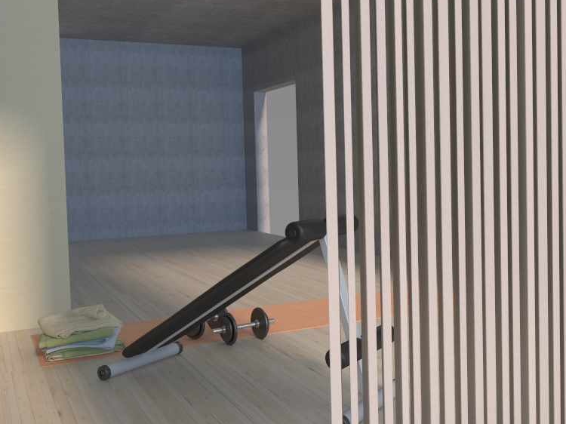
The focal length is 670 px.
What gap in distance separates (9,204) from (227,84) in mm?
6367

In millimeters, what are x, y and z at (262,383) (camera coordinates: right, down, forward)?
(-90, 756, 2972)

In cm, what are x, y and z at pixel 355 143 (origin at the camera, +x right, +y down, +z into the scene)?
(78, -74, 722)

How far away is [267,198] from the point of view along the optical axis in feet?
32.8

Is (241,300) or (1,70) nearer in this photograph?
(1,70)

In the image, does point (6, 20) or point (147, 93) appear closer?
point (6, 20)

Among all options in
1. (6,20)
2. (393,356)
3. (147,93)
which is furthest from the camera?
(147,93)

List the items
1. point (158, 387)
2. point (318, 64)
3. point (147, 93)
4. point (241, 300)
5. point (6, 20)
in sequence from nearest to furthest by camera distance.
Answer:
point (158, 387) < point (6, 20) < point (241, 300) < point (318, 64) < point (147, 93)

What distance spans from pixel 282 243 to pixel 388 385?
153 cm

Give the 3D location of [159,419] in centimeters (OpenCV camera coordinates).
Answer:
(-47, 79, 259)

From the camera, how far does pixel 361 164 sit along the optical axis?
1.02 metres

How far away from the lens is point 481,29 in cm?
109

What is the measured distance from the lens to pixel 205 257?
7.19 m

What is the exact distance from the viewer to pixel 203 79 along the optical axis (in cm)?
997

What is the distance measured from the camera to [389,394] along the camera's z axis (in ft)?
3.41

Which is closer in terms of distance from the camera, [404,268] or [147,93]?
[404,268]

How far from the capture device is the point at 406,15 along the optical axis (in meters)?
1.02

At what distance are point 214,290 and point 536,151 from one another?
1.81 m

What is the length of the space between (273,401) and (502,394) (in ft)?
5.64

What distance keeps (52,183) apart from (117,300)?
1.16 metres

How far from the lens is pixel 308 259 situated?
6.83 metres

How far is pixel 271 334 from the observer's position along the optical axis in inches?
151

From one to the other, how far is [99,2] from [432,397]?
7.03 metres
